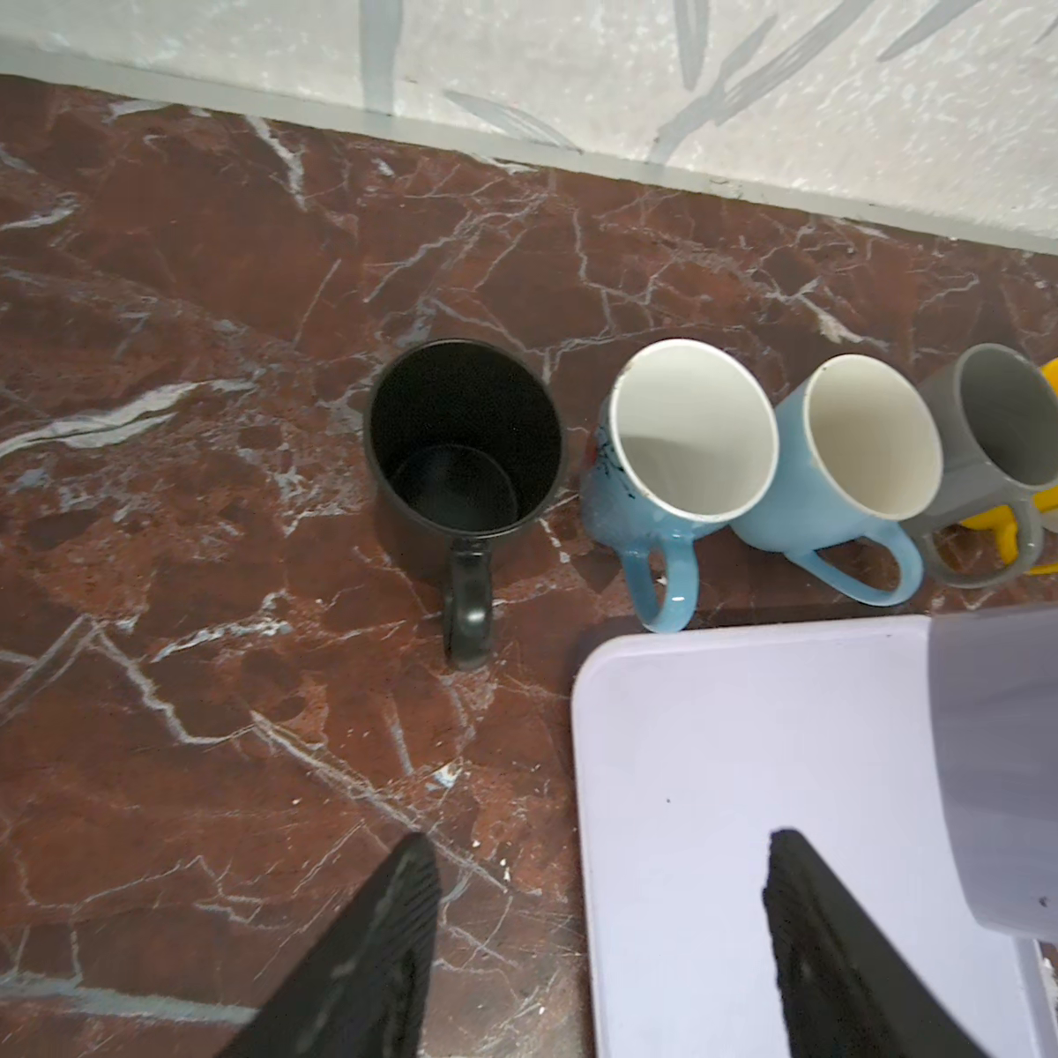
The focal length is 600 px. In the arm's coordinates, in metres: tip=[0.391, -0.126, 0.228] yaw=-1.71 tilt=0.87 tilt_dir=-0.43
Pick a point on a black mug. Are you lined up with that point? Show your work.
Black mug: at (462, 416)
Where the gripper would land if it went straight down: (456, 801)
Gap right in the picture ≈ -0.015 m
Gap up in the picture ≈ 0.171 m
Picture right, in the arm's axes = (cos(yaw), sin(yaw)) = (cos(-1.71), sin(-1.71)) = (-0.139, -0.990)
Picture up, in the arm's axes = (-sin(yaw), cos(yaw)) = (0.990, -0.139)
Move = gap right × picture right + gap up × picture up = -0.015 × (-0.139, -0.990) + 0.171 × (0.990, -0.139) = (0.171, -0.009) m
Goal = tip + move = (0.391, -0.126) + (0.171, -0.009) = (0.562, -0.135) m
Distance to move = √(0.171² + (-0.009)²) = 0.171 m
Lined up (within 0.02 m)? 0.171 ≥ 0.02, so no
